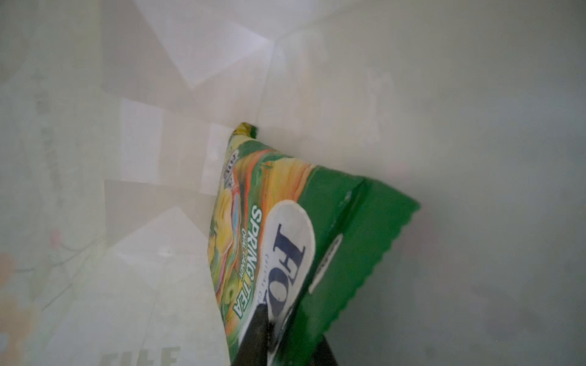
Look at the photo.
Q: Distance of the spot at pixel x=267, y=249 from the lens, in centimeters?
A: 9.2 cm
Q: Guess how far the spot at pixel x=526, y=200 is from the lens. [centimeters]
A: 6.7 cm
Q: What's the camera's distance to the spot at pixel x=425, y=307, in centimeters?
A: 8.7 cm
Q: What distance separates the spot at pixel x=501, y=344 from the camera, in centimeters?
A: 7.0 cm
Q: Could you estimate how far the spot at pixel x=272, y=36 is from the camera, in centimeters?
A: 15.8 cm
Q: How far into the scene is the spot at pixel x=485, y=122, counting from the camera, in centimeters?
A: 7.3 cm
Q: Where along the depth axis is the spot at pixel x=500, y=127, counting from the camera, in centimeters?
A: 7.1 cm
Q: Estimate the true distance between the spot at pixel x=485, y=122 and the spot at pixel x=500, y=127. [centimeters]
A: 0.4 cm
